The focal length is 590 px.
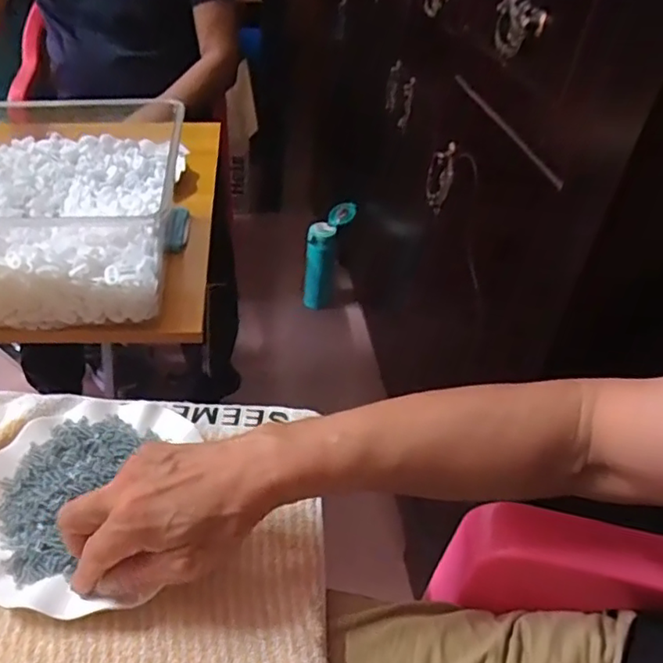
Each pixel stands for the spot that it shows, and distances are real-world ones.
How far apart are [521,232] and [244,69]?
41.16 inches

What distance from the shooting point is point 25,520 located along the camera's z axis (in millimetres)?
396

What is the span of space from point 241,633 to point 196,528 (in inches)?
3.54

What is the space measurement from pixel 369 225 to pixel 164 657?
119.5cm

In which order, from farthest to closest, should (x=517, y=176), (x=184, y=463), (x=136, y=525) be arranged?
(x=517, y=176) → (x=184, y=463) → (x=136, y=525)

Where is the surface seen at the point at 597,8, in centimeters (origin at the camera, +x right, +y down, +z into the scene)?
(19.2, -23.9, 50.5)

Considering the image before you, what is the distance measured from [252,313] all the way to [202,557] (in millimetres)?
1120

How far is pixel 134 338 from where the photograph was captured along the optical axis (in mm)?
609

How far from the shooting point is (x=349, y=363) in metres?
1.504

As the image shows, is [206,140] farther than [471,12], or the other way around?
[206,140]

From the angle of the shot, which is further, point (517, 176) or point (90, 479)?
point (517, 176)

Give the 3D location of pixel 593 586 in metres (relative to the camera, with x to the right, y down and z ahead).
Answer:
(0.187, 0.189, 0.460)

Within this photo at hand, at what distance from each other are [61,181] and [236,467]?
1.602ft

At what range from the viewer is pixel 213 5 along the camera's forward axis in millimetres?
1184

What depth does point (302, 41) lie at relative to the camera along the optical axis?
4.708ft

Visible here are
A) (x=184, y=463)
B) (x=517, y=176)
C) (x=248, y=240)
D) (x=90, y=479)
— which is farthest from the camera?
(x=248, y=240)

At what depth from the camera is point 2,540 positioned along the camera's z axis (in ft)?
1.249

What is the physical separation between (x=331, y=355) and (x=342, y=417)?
1100 mm

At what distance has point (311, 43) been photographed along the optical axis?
143.5 centimetres

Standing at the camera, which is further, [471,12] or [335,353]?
[335,353]

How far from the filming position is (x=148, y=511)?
326 mm

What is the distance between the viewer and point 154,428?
475 millimetres

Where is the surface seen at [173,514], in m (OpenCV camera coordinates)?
(-0.092, 0.106, 0.326)
